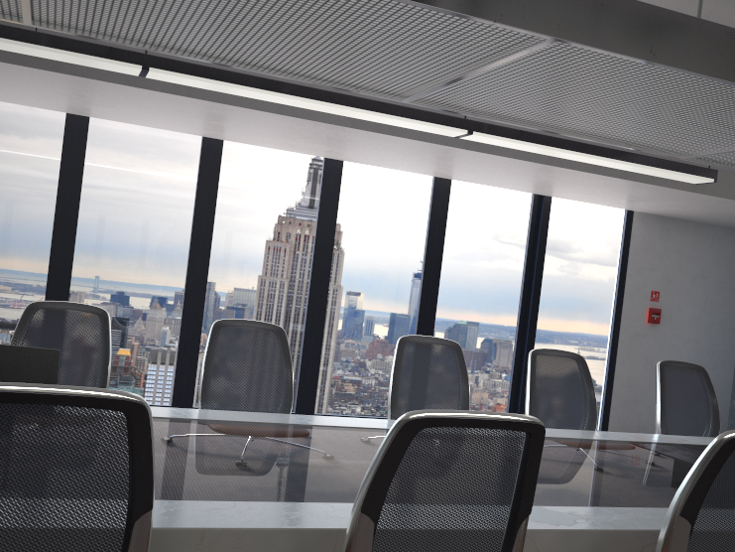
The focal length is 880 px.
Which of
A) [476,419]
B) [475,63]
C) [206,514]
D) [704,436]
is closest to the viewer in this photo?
[476,419]

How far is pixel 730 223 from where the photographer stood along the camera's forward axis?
9.44 meters

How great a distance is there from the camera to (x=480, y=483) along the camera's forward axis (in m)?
2.21

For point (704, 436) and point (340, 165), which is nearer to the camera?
point (704, 436)

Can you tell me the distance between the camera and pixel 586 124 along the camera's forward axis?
4214 mm

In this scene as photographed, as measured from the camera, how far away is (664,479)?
370 cm

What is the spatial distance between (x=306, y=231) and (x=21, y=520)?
6564mm

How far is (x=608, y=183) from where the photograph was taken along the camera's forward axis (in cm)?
757

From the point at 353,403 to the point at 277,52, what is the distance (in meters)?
5.44

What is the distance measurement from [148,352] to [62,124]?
82.2 inches

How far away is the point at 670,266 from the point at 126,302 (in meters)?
5.81

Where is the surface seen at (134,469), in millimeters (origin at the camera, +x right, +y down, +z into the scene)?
(-487, 404, 1857)

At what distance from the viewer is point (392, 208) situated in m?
8.66

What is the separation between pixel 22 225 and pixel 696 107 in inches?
229

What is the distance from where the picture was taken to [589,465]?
3836mm

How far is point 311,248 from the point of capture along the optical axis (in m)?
8.40

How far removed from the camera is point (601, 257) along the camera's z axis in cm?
942

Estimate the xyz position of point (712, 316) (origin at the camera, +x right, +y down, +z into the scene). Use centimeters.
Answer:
(396, 46, 992)

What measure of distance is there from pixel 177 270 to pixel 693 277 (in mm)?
5703

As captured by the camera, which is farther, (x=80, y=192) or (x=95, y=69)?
(x=80, y=192)

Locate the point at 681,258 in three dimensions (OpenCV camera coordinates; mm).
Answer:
(3535, -196, 9744)

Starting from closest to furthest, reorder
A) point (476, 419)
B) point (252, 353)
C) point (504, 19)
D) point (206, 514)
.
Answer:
point (476, 419), point (206, 514), point (504, 19), point (252, 353)
